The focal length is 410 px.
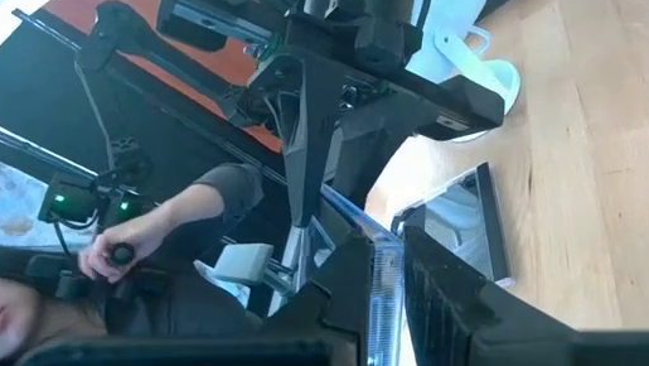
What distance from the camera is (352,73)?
17.8 centimetres

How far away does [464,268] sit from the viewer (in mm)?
74

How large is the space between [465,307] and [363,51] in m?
0.14

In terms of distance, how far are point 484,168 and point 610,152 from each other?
0.375 ft

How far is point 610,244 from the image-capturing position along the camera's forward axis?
0.26 metres

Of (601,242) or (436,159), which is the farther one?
(436,159)

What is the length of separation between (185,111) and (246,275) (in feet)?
1.58

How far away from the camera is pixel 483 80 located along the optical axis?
0.38m

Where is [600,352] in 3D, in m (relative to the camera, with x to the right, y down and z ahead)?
(0.023, 0.014, 0.033)

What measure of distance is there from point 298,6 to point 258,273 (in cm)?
42.0

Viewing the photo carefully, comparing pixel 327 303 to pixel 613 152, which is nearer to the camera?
pixel 327 303

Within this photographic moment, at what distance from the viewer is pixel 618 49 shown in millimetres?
328

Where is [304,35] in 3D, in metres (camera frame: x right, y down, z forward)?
(-0.008, -0.062, 0.171)

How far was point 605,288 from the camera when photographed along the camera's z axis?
24.8cm

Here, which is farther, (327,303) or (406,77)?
(406,77)

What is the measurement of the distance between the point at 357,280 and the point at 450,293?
1.6 cm

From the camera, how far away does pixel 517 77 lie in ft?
1.34

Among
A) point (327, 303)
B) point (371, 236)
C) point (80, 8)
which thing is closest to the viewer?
point (327, 303)

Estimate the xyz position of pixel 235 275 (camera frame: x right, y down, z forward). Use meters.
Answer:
(-0.121, 0.126, 0.567)

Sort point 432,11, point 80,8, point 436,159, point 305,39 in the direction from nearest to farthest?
point 305,39 → point 432,11 → point 436,159 → point 80,8

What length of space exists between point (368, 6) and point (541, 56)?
0.31 metres

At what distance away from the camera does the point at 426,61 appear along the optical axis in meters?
0.35

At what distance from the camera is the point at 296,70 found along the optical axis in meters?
0.18
